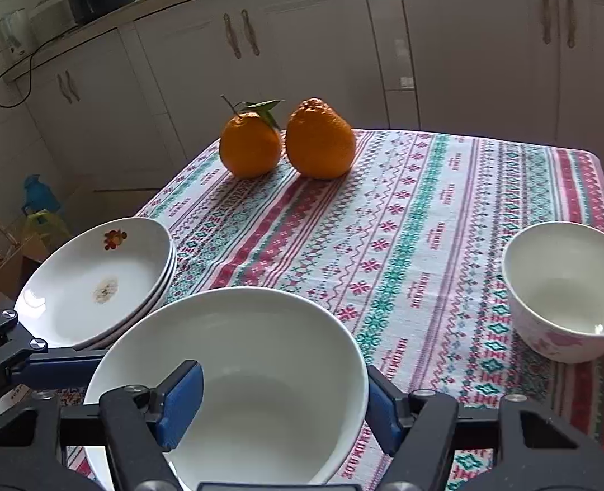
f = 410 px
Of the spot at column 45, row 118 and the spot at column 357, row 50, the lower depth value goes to the spot at column 357, row 50.
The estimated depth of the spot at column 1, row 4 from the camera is 51.5 inches.
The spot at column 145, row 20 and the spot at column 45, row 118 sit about 32.7 inches from each other.
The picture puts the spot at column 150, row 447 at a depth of 2.6 inches.
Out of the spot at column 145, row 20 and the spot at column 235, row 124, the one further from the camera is the spot at column 145, row 20.
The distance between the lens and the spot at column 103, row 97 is 54.9 inches.
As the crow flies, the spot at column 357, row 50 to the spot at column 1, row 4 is 65.7 inches.
